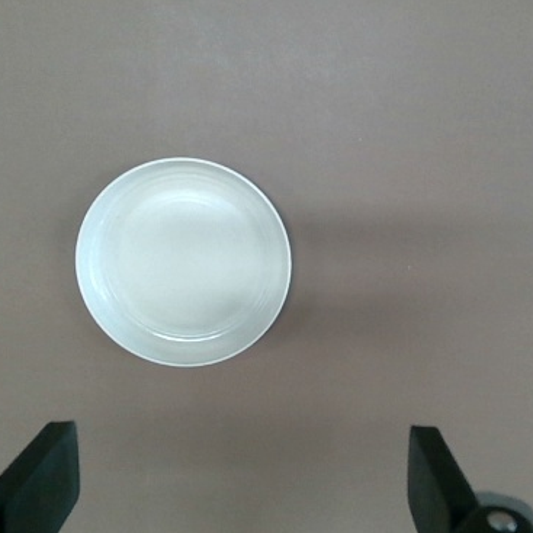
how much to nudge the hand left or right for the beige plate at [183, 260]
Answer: Maybe 8.3 cm left.
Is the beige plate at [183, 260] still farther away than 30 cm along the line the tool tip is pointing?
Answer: Yes
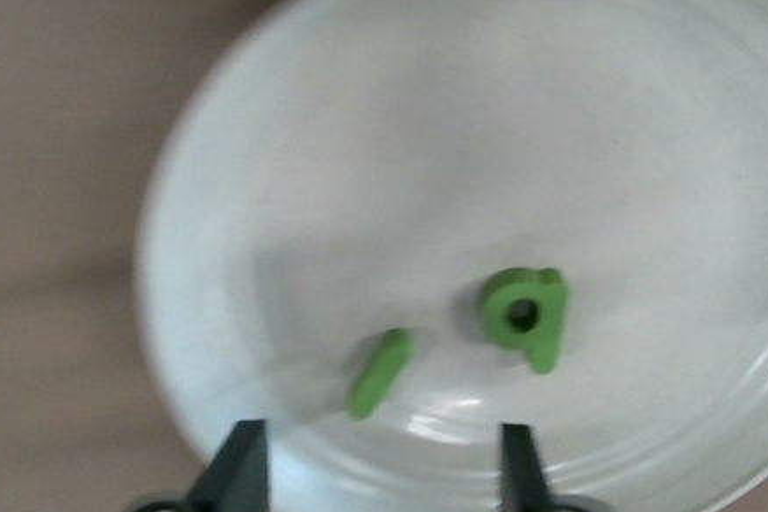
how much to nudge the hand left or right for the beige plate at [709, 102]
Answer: Maybe 8.3 cm right.
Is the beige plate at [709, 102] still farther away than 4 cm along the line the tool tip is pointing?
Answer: No
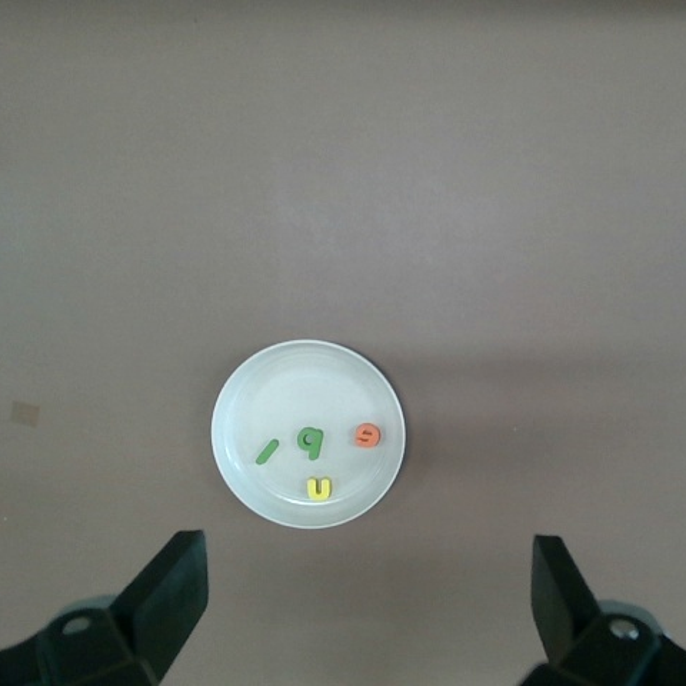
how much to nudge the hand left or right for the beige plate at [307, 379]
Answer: Maybe 9.3 cm left.
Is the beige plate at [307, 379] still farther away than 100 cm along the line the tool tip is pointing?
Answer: No
